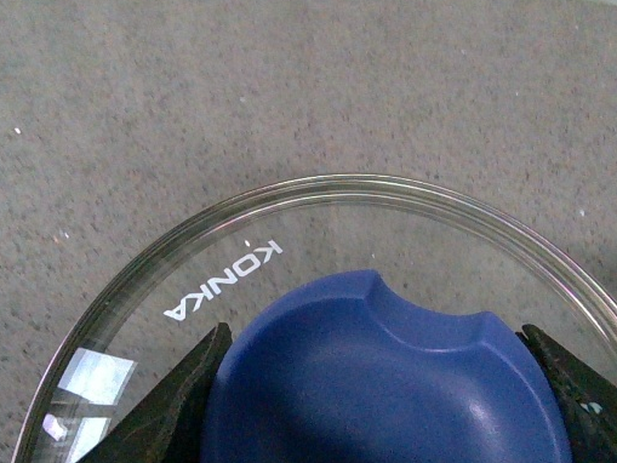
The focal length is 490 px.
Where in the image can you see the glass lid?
[230, 276]

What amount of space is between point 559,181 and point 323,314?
25.3 cm

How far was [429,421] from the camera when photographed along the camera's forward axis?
8.4cm

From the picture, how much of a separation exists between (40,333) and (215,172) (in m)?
0.128

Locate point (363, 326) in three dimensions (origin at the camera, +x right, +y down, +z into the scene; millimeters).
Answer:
(10, 17, 88)

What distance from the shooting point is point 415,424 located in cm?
8.4

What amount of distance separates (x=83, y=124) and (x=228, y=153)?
0.105 m

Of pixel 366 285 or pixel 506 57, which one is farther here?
pixel 506 57

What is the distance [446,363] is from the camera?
0.282 ft

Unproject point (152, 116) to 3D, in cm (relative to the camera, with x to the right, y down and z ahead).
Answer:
(-10.5, -7.7, 33.0)

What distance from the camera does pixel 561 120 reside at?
12.45 inches

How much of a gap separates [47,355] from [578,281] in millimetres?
229

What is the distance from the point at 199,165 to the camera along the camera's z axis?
0.990 feet

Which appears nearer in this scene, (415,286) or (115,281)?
(115,281)

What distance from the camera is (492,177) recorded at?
289 mm

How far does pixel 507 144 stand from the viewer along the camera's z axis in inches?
12.00

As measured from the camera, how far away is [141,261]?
141 millimetres

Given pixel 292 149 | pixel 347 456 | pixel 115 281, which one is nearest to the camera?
pixel 347 456
